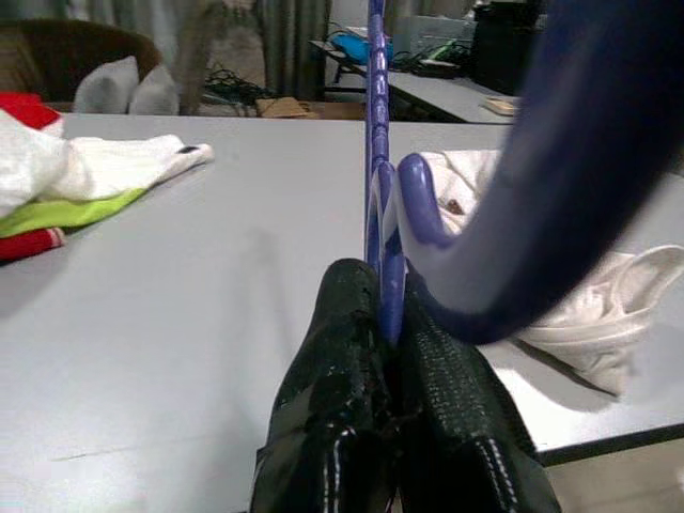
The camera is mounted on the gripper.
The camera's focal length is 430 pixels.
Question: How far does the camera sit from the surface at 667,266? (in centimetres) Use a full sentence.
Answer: The distance between the lens and the surface at 667,266 is 31.1 cm.

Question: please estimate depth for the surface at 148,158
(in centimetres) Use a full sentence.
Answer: The z-distance from the camera to the surface at 148,158 is 52.9 cm.

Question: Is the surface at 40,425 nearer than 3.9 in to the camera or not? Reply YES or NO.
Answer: NO

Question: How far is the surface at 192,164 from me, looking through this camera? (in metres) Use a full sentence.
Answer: The camera sees the surface at 192,164 at a depth of 0.540 m.

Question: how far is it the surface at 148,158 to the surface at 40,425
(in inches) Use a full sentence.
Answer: Measured point to point, the surface at 148,158 and the surface at 40,425 are 14.9 in apart.

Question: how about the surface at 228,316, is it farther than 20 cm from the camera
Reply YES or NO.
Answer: YES

